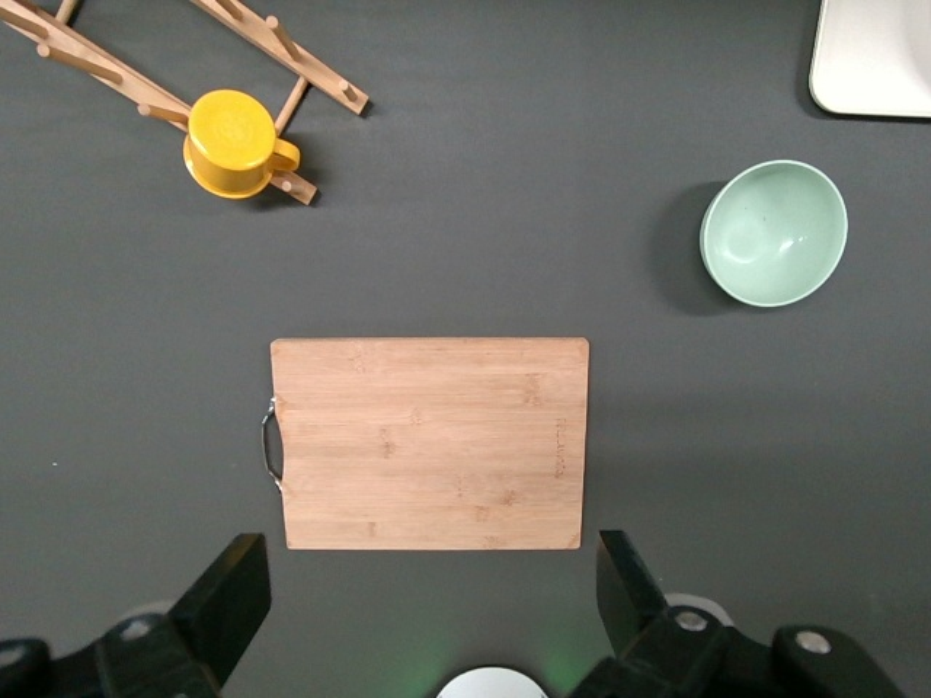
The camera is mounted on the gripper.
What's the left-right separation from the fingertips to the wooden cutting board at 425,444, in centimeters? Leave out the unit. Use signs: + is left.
+3.8
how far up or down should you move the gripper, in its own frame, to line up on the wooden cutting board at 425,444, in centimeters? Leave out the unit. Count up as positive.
-7.2
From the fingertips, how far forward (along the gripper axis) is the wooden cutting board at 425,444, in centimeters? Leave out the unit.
43.7
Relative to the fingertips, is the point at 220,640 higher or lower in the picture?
lower
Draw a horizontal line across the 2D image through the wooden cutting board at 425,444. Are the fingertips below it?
yes
